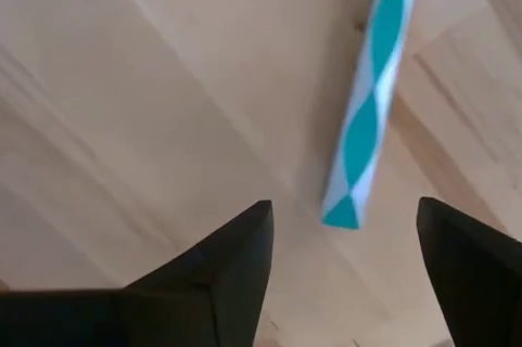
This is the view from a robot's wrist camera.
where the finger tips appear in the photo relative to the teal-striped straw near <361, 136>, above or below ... Below
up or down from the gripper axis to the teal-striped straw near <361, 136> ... Up
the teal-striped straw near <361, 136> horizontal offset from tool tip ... Right: 0.004 m
